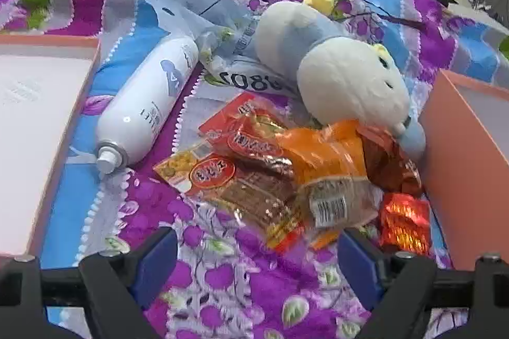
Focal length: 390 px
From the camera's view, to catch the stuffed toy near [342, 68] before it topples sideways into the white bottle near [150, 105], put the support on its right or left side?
left
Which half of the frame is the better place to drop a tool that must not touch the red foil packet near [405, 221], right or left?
left
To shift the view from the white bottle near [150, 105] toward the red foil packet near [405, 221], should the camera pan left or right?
right
